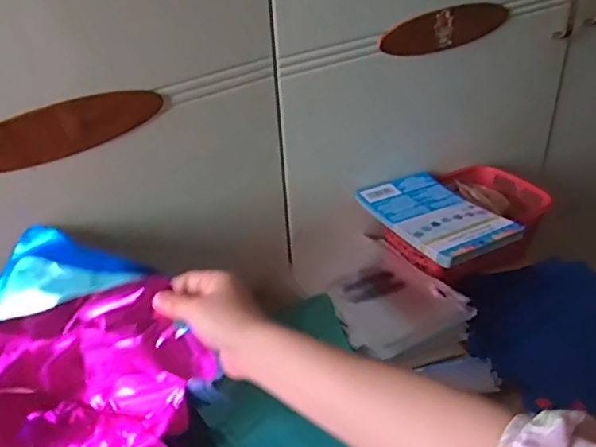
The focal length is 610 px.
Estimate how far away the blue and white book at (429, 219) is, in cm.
74.2
